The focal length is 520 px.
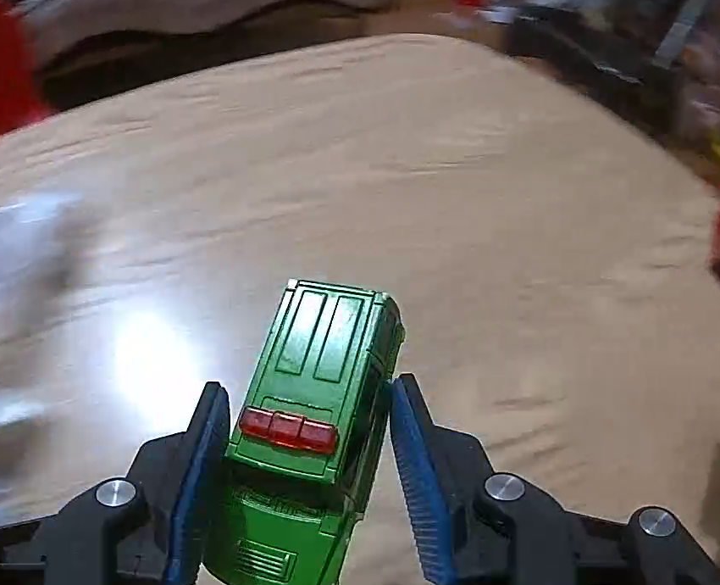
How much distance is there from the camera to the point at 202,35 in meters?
0.887

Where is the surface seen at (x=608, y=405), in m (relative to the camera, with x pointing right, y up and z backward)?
(0.129, -0.059, -0.244)

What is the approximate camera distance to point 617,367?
0.259 m

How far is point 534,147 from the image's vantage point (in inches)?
15.57

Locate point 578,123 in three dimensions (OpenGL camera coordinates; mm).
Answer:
(206, 152, -436)

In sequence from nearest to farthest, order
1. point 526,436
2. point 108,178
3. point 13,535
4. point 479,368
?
point 13,535
point 526,436
point 479,368
point 108,178

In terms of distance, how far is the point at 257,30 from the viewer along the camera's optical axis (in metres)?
0.958

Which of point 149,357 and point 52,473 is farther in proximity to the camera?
point 149,357

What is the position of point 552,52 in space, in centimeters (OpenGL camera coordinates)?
(49.2, 57.9, -113.3)

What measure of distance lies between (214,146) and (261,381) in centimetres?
28.3

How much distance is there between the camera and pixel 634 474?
218mm

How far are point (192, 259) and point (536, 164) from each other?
263 mm

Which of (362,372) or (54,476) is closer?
(362,372)

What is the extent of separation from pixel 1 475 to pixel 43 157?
0.826 feet

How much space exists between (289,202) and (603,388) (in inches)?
8.43

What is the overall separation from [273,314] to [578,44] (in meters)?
1.194

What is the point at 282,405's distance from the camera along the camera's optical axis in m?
0.108

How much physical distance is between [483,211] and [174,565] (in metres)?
0.301

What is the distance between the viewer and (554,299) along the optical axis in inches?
11.32

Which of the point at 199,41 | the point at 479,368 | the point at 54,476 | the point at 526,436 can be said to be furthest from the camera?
the point at 199,41

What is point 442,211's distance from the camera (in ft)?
1.078

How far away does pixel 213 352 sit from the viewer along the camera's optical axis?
0.243 metres
